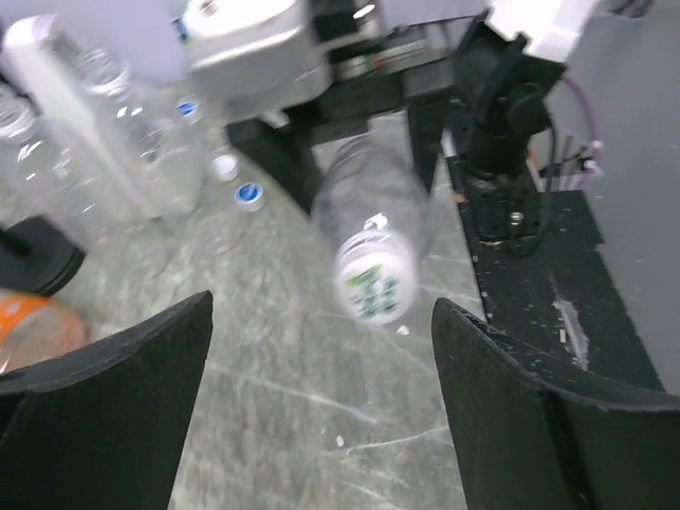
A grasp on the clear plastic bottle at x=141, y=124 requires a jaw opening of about 2.4 inches.
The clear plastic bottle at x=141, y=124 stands 8.0 inches high.
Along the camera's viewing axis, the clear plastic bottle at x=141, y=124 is 12.4 inches out.
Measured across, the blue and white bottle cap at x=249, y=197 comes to 1.3 inches.
